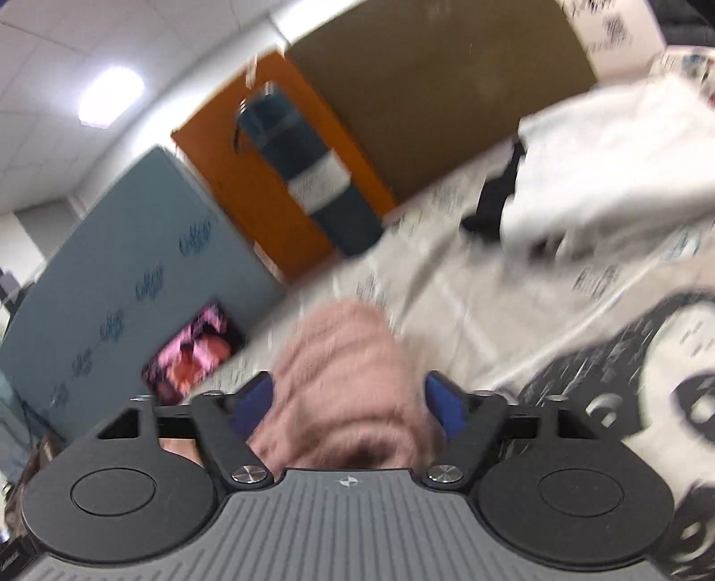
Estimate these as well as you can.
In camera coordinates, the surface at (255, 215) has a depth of 0.428 m.
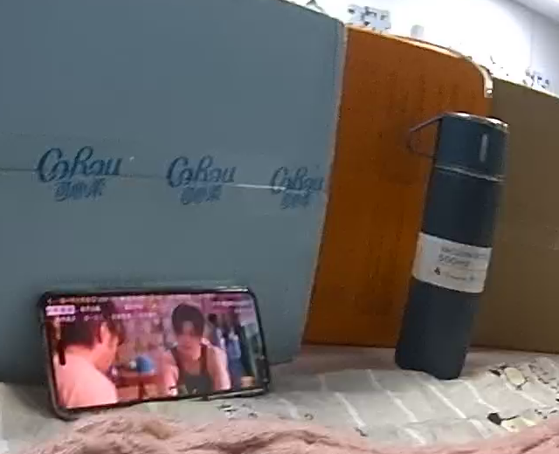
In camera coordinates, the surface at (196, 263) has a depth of 0.437 m.
